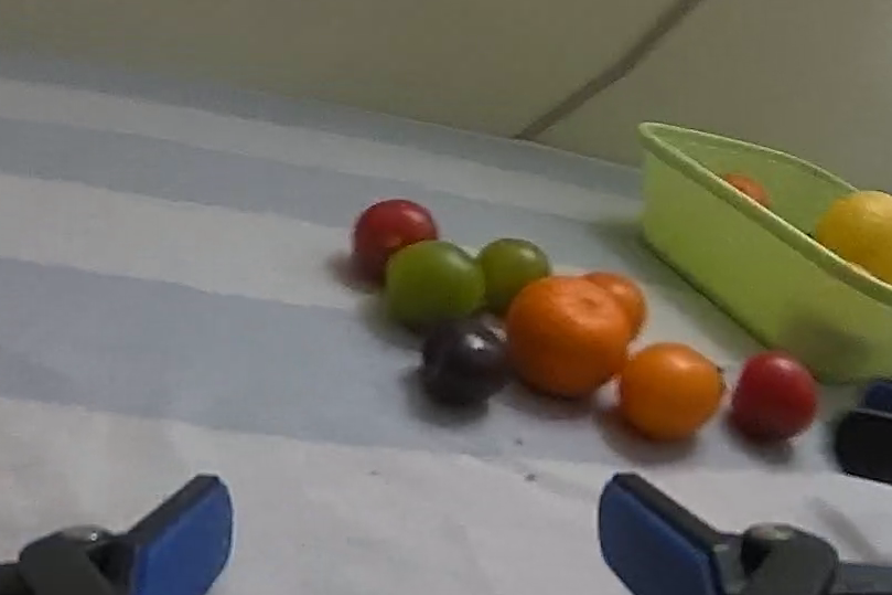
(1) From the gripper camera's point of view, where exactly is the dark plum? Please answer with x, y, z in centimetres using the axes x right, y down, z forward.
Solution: [1.0, 1.7, 22.9]
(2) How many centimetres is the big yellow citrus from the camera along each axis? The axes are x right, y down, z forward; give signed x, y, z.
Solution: [21.7, -3.1, 36.0]
